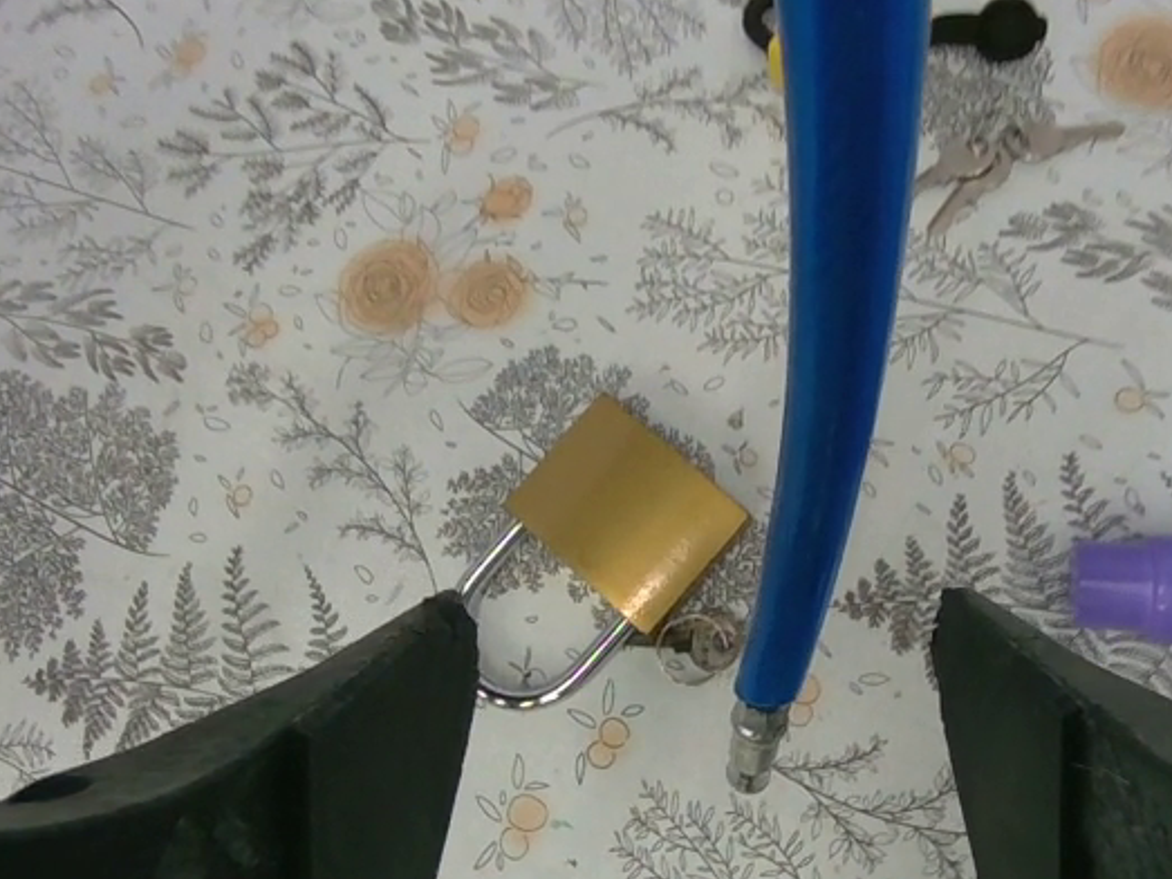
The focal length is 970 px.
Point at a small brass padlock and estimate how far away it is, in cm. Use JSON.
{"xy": [624, 510], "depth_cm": 30.9}
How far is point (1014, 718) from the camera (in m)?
0.111
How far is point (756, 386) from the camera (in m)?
0.331
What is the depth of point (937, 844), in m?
0.283
